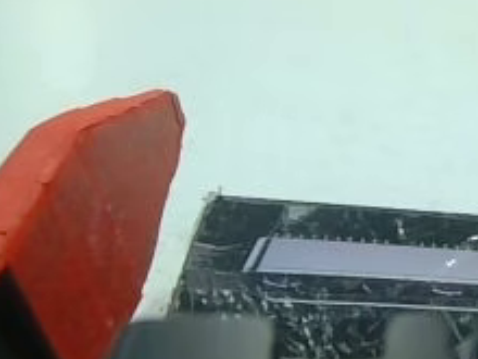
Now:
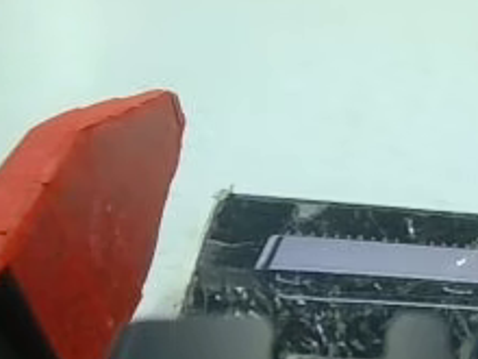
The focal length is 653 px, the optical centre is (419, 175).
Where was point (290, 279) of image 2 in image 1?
[277, 282]
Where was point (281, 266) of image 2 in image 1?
[269, 269]
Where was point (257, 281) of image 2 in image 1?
[244, 284]
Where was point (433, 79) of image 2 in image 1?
[427, 78]
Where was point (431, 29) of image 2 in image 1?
[425, 28]
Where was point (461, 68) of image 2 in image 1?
[456, 67]
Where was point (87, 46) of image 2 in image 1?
[80, 48]
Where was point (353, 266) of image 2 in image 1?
[341, 268]
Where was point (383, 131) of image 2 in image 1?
[377, 131]
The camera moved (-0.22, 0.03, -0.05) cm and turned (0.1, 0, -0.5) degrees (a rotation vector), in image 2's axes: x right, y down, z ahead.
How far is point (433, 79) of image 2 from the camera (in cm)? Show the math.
Same point in image 1: (427, 78)
Lens distortion: small
With the camera's turn undone = (427, 78) rotated by (-0.1, 0, 0.5) degrees = (428, 79)
Shift in x = 428 - 433 = -5 px, too small to triangulate
Depth ~ 30.9 cm
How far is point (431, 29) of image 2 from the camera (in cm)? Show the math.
Same point in image 1: (425, 28)
Lens distortion: small
With the camera's turn undone = (425, 28) rotated by (-0.1, 0, 0.5) degrees = (426, 29)
Shift in x = 426 - 431 = -5 px, too small to triangulate
Depth ~ 37.0 cm
